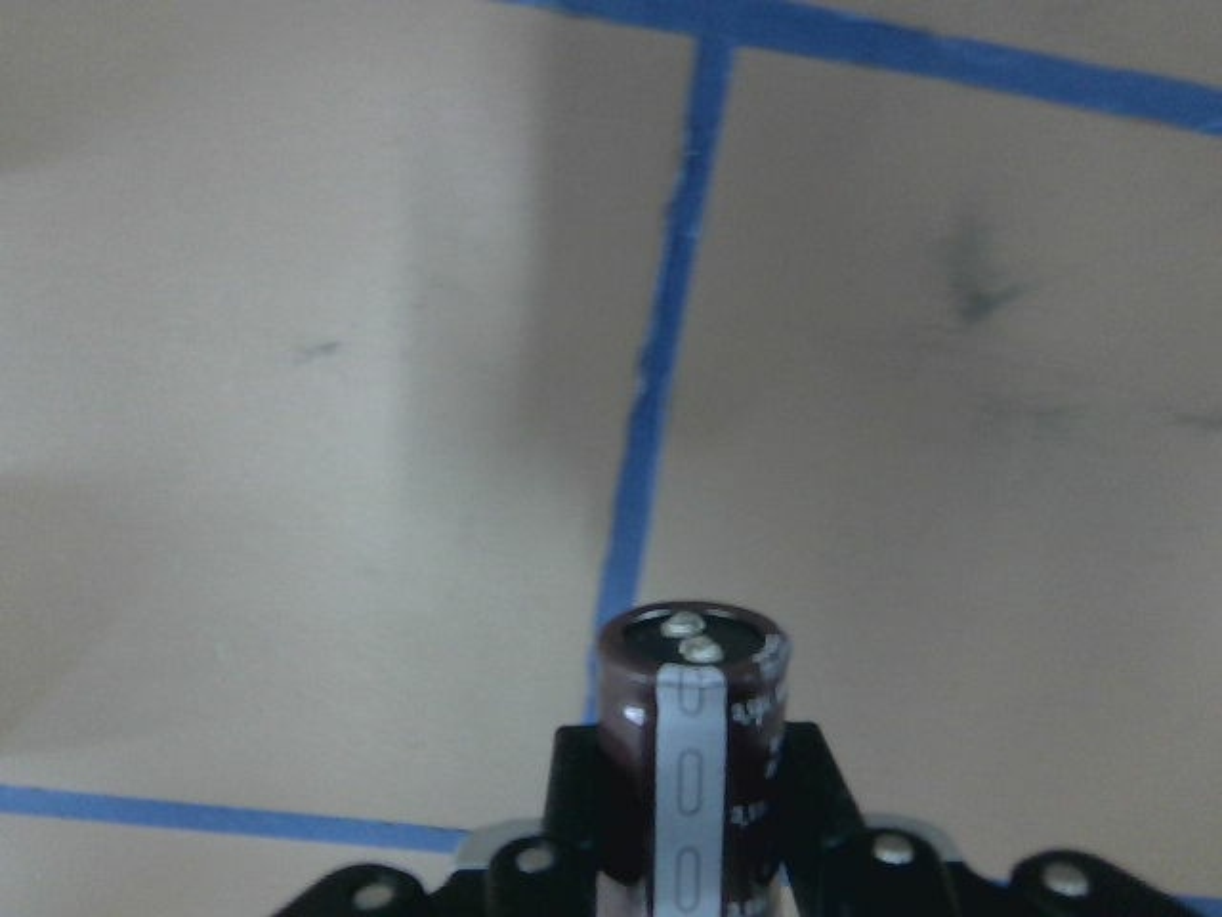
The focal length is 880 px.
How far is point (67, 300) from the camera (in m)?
0.219
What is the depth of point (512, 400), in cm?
23.0
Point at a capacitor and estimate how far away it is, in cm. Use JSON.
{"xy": [690, 669], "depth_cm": 12.4}
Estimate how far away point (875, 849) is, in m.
0.113
